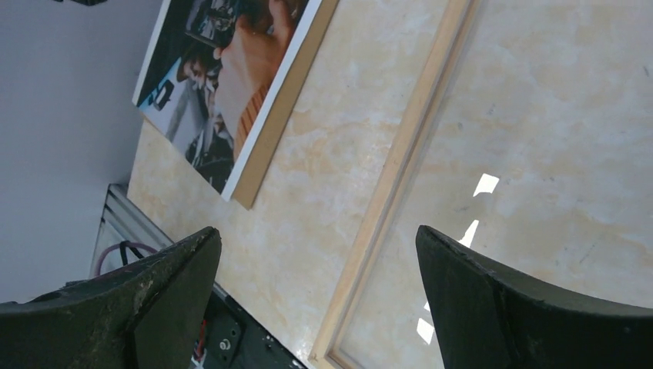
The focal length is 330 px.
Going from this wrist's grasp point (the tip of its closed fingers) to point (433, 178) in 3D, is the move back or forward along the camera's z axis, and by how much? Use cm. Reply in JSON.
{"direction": "forward", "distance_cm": 13.7}

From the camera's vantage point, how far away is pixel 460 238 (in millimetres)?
273

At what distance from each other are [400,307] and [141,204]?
18.29 inches

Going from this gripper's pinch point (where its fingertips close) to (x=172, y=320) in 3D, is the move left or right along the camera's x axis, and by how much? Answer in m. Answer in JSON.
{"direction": "left", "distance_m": 0.043}

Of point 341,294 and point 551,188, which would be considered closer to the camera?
point 551,188

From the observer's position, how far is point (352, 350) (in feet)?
1.081

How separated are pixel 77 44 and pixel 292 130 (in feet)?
1.253

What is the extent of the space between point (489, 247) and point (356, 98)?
0.595 ft

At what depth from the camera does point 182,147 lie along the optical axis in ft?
1.579

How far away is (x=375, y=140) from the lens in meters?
0.317

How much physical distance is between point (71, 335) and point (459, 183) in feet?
0.874

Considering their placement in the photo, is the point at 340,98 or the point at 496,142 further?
the point at 340,98

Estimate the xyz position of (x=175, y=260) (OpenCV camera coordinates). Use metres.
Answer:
(-0.047, 0.023, 0.102)

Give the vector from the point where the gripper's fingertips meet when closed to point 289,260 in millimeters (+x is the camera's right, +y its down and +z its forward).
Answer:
(-39, 63, 227)

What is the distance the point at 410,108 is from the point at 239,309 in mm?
318

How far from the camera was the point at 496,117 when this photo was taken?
0.259 meters

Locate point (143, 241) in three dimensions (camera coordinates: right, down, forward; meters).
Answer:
(-0.305, 0.092, 0.550)

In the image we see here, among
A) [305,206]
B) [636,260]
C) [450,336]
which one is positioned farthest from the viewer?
[305,206]

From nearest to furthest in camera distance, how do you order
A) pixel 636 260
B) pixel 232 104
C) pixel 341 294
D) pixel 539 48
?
1. pixel 636 260
2. pixel 539 48
3. pixel 341 294
4. pixel 232 104

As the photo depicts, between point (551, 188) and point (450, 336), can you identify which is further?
point (551, 188)

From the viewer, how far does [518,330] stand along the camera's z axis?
0.072 meters

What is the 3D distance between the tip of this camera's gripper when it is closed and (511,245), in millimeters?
180

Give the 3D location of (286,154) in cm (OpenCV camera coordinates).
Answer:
(-4.5, -3.7, 37.8)

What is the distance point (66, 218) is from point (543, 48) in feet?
2.392

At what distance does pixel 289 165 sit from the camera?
377 millimetres

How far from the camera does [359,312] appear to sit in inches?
12.76

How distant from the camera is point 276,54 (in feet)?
1.265
